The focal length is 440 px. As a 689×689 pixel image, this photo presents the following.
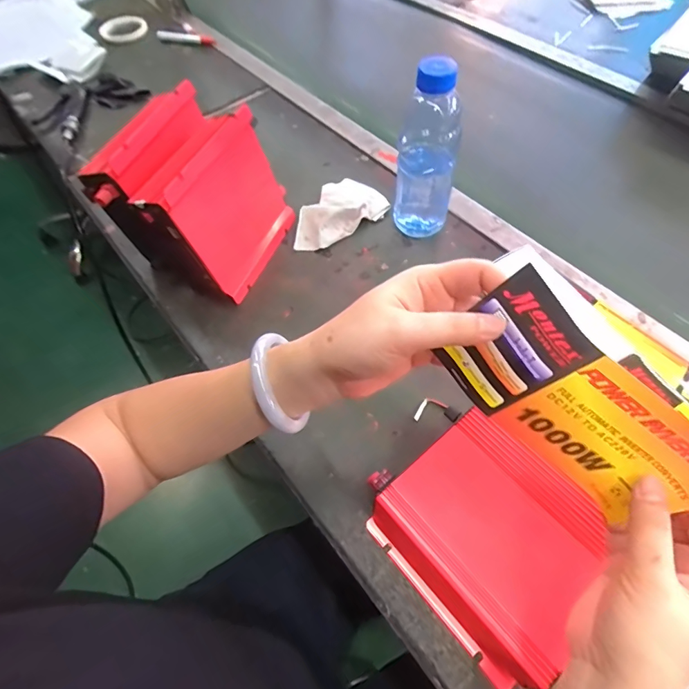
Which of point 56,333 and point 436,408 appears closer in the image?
point 436,408

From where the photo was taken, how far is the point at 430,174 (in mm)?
525

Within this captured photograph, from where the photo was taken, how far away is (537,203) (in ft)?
2.84

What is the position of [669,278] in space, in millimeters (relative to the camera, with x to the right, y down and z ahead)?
(636, -129, 855)

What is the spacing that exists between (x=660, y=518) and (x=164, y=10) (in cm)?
117.8

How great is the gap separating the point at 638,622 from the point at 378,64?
55.70 inches

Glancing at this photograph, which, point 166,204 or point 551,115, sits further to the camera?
point 551,115

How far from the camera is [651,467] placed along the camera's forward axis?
0.25m

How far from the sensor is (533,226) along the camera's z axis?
895mm

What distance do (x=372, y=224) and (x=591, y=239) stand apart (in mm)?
534

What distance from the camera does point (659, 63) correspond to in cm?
77.1

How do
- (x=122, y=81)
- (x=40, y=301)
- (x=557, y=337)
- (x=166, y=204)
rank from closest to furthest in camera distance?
(x=557, y=337), (x=166, y=204), (x=122, y=81), (x=40, y=301)

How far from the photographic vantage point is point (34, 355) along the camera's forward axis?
1348 mm

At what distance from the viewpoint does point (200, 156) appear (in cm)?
45.7

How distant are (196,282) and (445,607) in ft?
1.45

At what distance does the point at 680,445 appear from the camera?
0.756 ft

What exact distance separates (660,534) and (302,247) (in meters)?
0.48

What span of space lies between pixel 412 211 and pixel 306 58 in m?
0.89

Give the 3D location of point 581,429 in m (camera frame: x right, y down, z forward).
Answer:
(0.135, 0.048, 0.249)

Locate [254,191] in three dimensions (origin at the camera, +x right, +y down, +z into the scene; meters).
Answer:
(-0.116, -0.198, 0.568)

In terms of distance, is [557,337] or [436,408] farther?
[436,408]

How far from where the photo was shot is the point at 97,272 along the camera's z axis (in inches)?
53.67

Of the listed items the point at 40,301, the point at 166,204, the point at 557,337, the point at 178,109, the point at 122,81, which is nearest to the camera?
the point at 557,337
